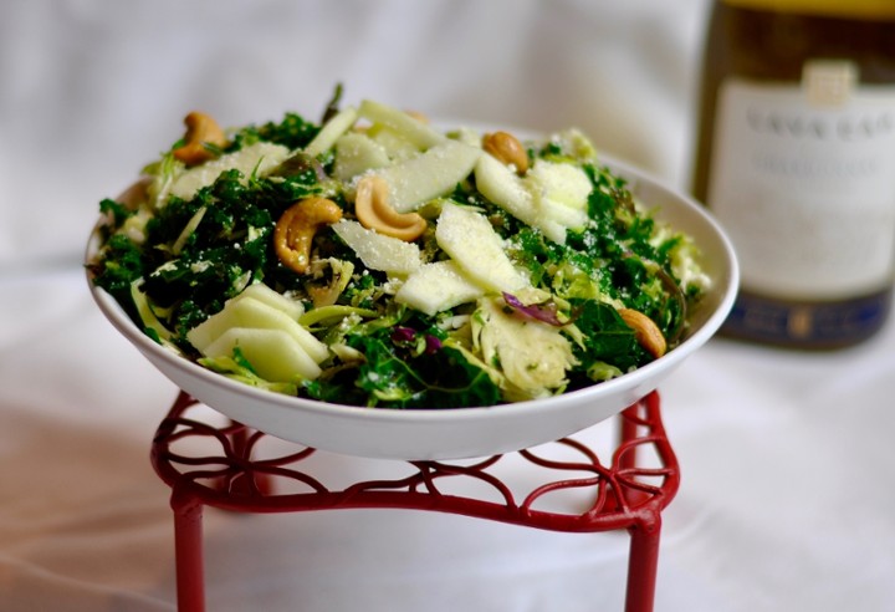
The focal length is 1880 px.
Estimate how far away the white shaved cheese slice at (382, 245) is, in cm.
60.4
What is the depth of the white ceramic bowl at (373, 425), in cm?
57.4
